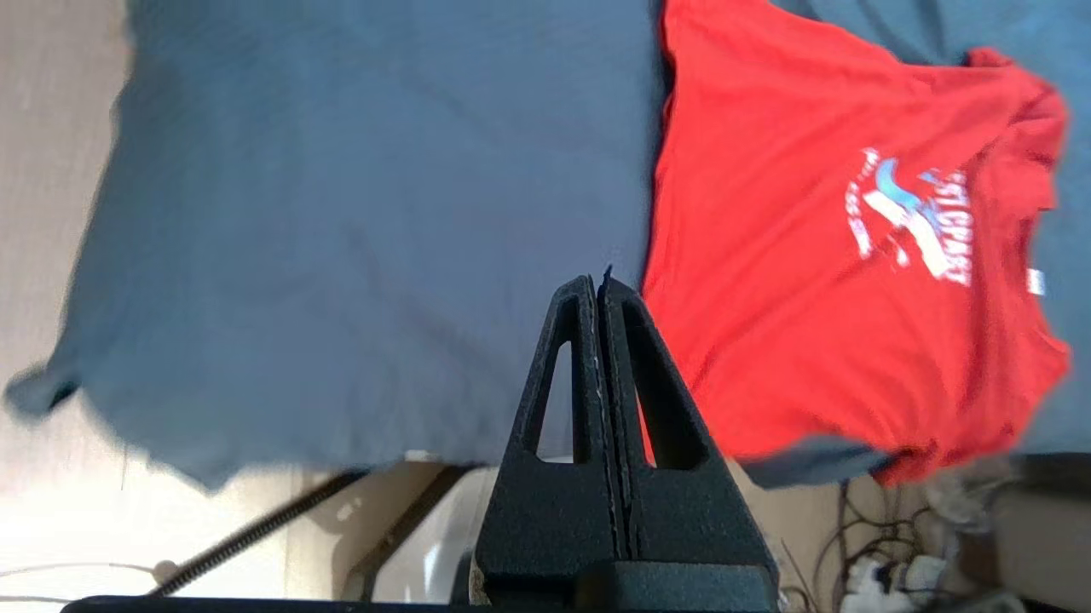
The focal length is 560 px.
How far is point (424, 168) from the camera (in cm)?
31.2
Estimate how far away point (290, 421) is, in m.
0.312
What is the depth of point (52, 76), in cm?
73.2
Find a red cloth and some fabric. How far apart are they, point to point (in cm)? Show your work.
Red cloth: pixel (854, 181), depth ~ 46.5 cm
Fabric: pixel (384, 156), depth ~ 30.3 cm
Offset in the image plane ~ 34.8 cm
Depth offset = 46.5 - 30.3 = 16.2 cm
Distance = sqrt(offset in the image plane**2 + depth offset**2) = sqrt(34.8**2 + 16.2**2) = 38.4 cm
